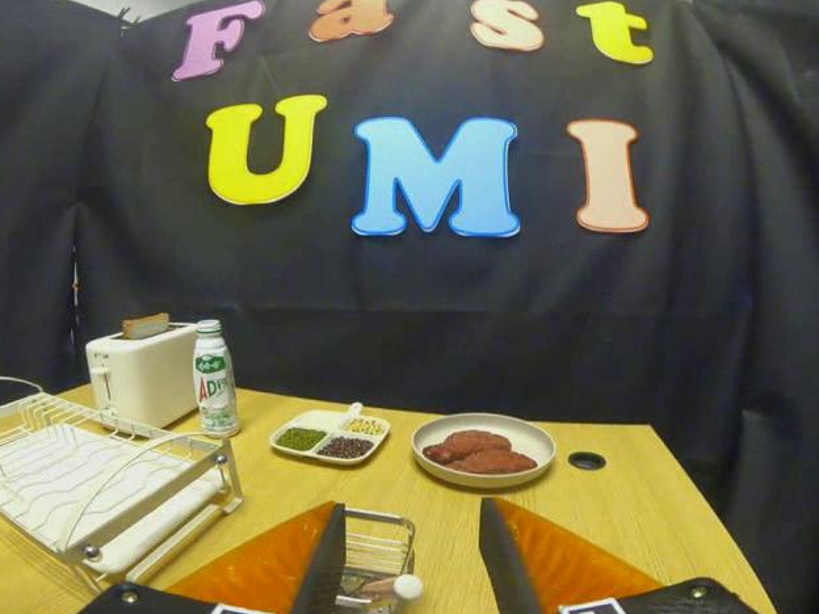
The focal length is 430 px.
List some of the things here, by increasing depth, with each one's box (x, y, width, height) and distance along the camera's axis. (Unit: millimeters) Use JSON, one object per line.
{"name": "white toaster", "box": [87, 323, 110, 105], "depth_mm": 562}
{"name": "white bottle", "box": [194, 320, 45, 116], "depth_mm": 584}
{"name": "white plate", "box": [412, 413, 144, 76], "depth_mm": 603}
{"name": "white divided tray", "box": [269, 404, 121, 62], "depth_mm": 656}
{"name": "blue letter M", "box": [352, 117, 168, 120], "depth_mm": 827}
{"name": "yellow letter U", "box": [206, 94, 121, 111], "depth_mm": 876}

